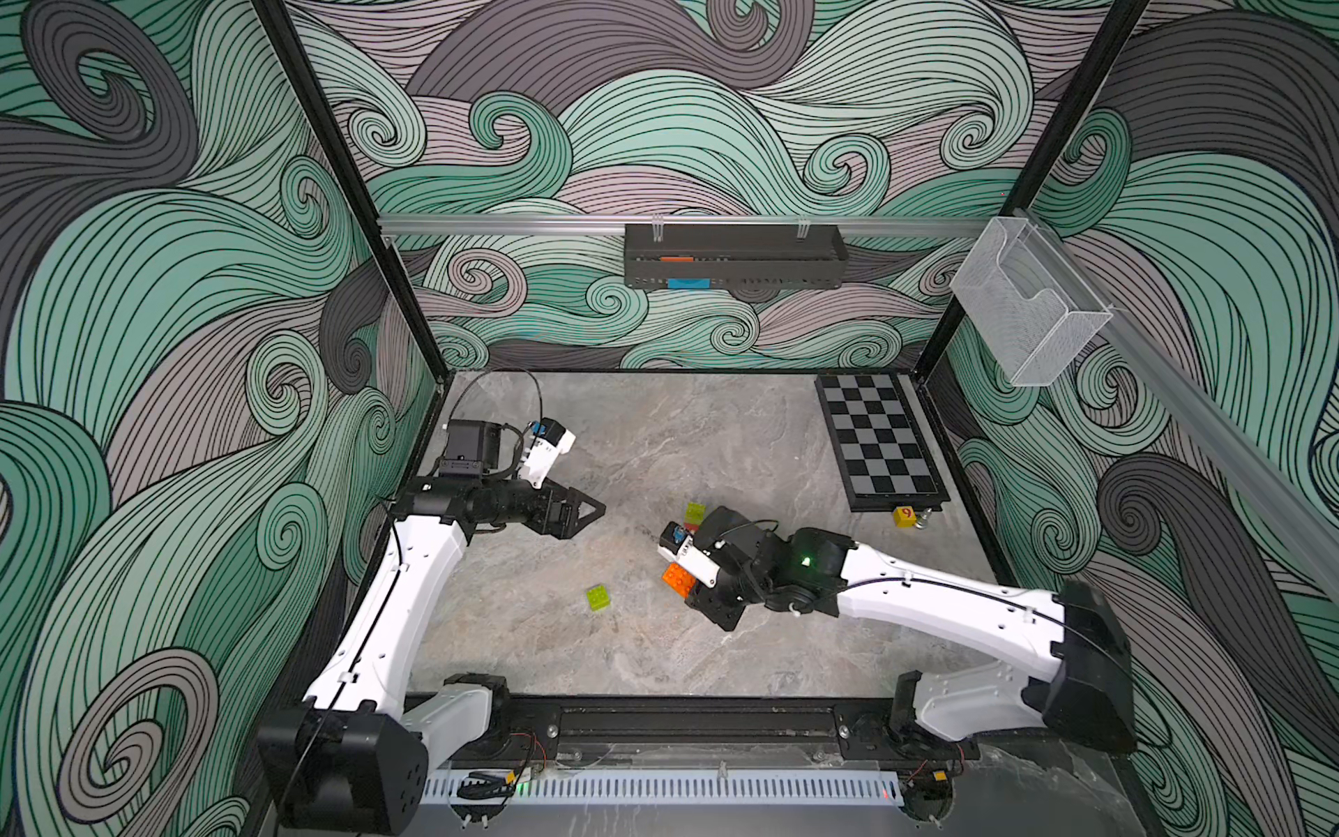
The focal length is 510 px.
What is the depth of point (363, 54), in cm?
77.3
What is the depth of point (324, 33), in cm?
75.1
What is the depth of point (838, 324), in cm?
118.2
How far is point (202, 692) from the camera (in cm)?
62.2
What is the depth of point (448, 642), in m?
0.834
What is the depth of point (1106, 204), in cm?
76.8
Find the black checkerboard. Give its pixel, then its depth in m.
(880, 438), 1.059 m
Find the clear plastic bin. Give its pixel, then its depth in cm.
(1031, 306), 79.5 cm
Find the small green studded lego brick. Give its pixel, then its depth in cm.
(598, 597), 86.9 cm
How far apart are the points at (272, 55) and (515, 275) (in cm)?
48.9
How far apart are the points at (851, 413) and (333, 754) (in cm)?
100.6
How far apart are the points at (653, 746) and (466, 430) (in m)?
0.533
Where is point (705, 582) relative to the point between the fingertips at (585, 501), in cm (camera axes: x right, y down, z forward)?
17.0, 8.7, -10.1
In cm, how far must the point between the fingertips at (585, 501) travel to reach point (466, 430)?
22.6
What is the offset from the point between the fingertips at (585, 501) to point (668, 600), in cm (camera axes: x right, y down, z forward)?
12.6, 19.3, 12.5
